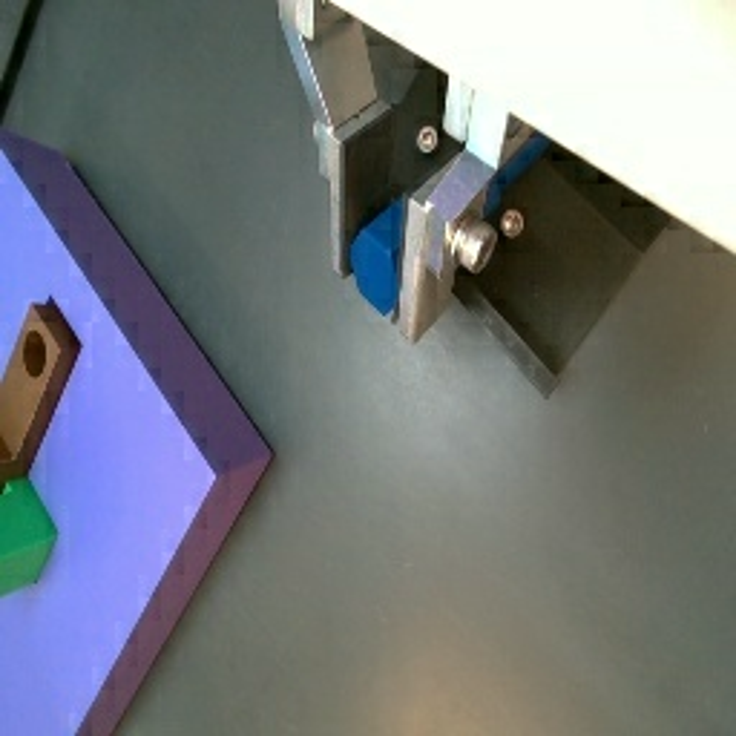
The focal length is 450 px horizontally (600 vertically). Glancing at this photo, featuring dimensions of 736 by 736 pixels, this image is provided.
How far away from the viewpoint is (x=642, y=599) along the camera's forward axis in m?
0.195

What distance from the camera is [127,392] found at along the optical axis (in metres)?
0.231

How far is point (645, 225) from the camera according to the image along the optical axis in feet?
0.591

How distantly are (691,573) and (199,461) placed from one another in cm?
22.1

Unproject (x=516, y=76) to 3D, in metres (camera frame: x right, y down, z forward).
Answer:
(0.025, -0.035, 0.071)

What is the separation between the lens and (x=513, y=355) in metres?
0.167

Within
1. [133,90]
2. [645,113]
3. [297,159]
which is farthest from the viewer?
[133,90]

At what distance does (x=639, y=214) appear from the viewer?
17.9cm

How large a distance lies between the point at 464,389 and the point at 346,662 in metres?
0.132

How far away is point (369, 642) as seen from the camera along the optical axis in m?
0.244

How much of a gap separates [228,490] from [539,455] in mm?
155

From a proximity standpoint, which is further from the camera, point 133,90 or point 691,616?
point 133,90

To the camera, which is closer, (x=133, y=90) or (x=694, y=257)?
(x=694, y=257)

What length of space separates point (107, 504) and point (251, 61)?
0.204 m

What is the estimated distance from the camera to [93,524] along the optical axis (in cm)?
24.3

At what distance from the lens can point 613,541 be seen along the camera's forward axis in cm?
19.9

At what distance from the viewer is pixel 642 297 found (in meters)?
0.193

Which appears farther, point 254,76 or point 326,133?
point 254,76

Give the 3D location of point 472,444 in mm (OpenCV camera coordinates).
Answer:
(56, 27, 221)

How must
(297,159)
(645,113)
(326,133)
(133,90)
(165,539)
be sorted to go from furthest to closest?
(133,90) → (297,159) → (165,539) → (326,133) → (645,113)

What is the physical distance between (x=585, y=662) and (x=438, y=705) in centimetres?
7.4

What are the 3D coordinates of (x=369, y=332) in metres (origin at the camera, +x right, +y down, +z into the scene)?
(0.005, -0.016, 0.239)

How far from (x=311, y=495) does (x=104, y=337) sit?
128 mm
